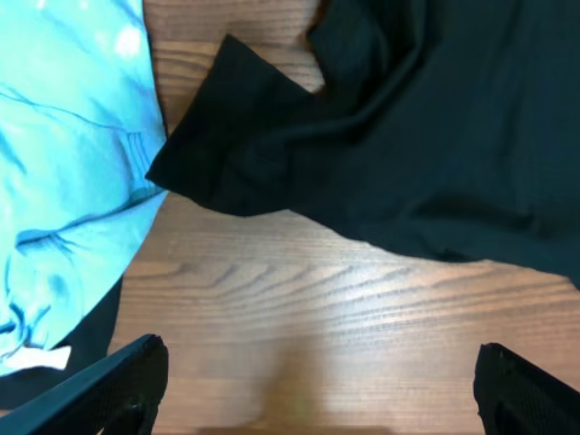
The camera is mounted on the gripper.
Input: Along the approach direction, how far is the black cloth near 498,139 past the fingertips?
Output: About 8 in
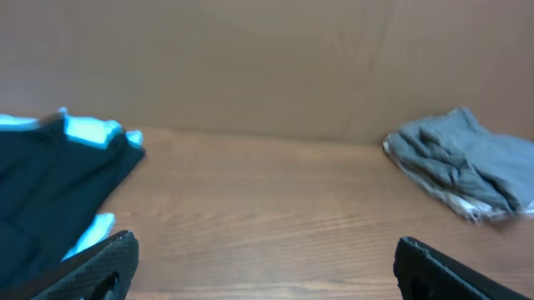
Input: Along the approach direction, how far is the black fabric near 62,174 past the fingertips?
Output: About 11 in
